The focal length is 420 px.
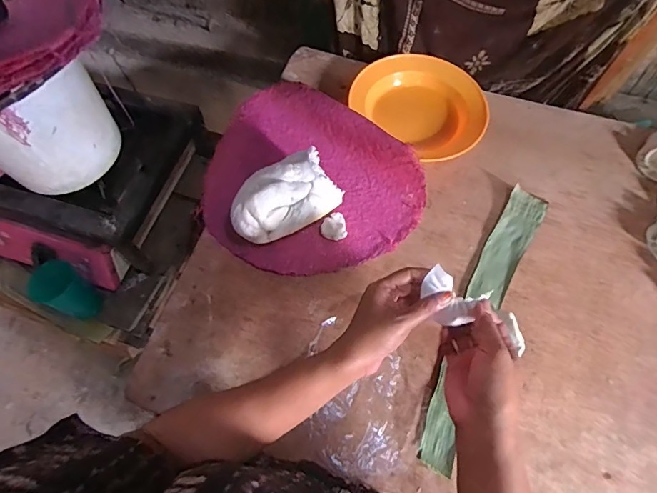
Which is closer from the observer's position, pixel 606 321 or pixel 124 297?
pixel 606 321

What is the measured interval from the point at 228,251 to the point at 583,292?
506 mm

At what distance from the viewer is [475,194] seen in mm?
658

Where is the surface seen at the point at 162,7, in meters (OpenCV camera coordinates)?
(-0.406, -0.583, 1.024)

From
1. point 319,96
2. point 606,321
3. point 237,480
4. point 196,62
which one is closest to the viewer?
point 237,480

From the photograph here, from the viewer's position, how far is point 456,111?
0.710m

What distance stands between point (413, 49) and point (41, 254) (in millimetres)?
745

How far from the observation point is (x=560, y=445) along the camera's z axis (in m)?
0.515

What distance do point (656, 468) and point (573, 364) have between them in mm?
136

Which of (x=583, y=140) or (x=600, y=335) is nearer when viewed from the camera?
(x=600, y=335)

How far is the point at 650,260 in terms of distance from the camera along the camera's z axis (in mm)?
628

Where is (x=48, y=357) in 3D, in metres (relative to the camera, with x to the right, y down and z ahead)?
(-1.006, 0.399, 1.498)

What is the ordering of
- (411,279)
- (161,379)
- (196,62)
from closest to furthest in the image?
(411,279) < (161,379) < (196,62)

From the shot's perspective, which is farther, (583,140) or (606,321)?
(583,140)

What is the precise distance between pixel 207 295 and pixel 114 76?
805 millimetres

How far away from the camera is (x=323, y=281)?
1.937 ft

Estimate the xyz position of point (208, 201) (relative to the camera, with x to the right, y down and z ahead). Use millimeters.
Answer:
(-182, -69, 639)

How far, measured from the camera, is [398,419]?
0.522 meters

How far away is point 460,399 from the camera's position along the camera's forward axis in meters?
0.408

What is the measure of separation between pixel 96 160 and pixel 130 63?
0.498 meters

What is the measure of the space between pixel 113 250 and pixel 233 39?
0.538 metres

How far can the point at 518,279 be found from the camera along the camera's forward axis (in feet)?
1.986

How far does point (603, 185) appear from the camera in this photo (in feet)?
2.239
